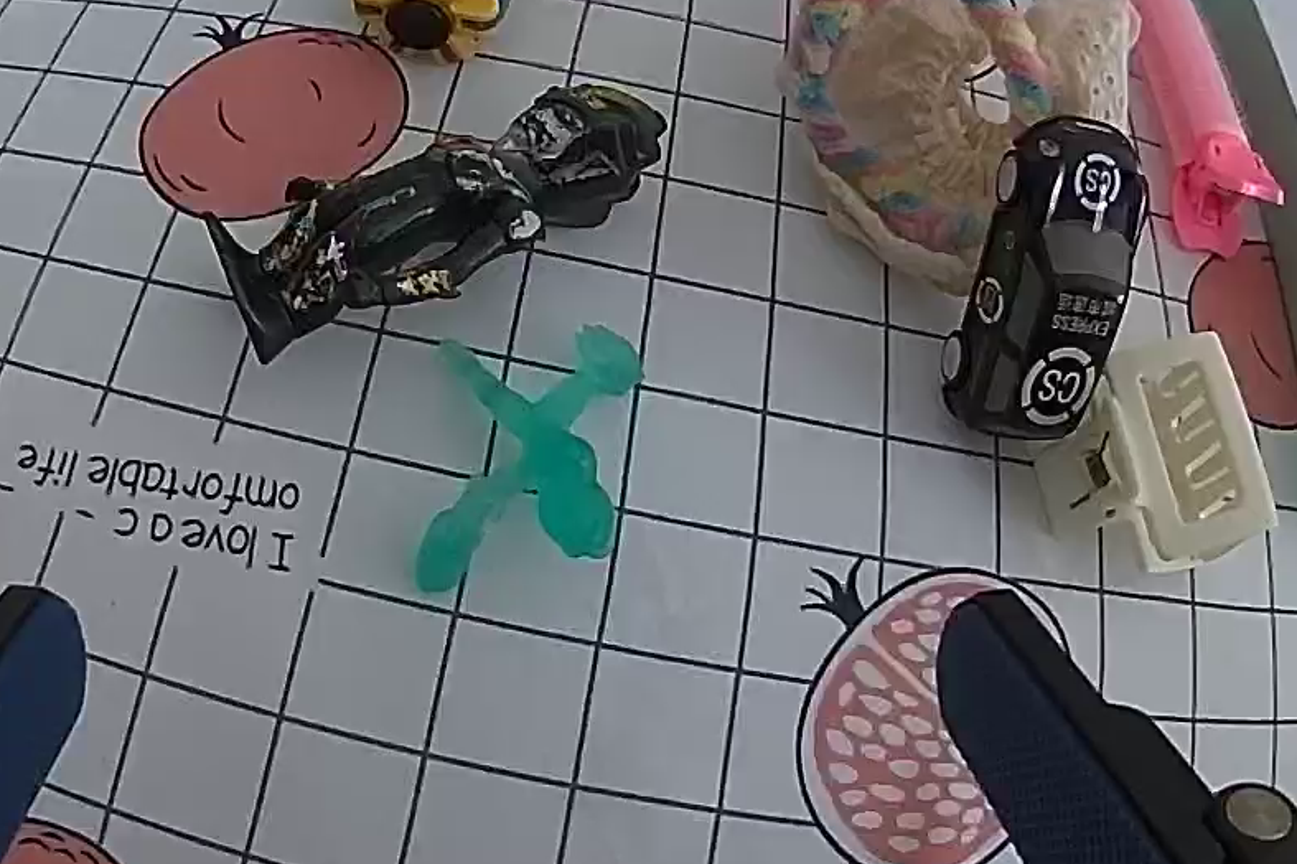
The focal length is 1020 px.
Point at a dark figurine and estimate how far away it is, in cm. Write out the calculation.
Position in the image: (412, 226)
Edge pixels: (232, 289), (662, 136)
Size in pixels = √((662 − 232)² + (289 − 136)²) = 456 px
Physical size ≈ 10.2 cm
Depth = focal length × physical size ÷ size in pixels = 1020 × 10.2 ÷ 456 = 22.8 cm
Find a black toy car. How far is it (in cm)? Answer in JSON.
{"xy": [1072, 197], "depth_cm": 18.5}
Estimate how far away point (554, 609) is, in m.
0.199
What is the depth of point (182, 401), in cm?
21.9
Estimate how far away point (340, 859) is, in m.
0.172
